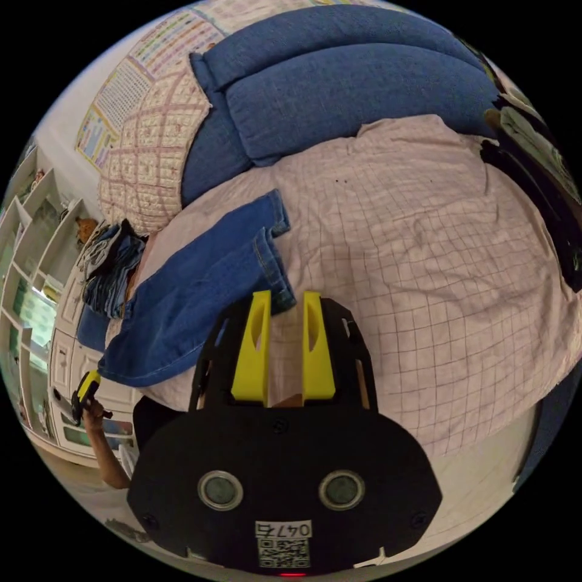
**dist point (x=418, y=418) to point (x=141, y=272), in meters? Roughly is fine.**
1.26 meters

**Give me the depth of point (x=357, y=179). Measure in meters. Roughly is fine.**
0.34 meters

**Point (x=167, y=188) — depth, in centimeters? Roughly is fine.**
61 centimeters

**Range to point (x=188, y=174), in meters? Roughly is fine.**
0.58 meters

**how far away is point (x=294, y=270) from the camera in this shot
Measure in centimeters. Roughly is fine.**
30 centimeters

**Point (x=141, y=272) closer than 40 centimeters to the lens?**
No

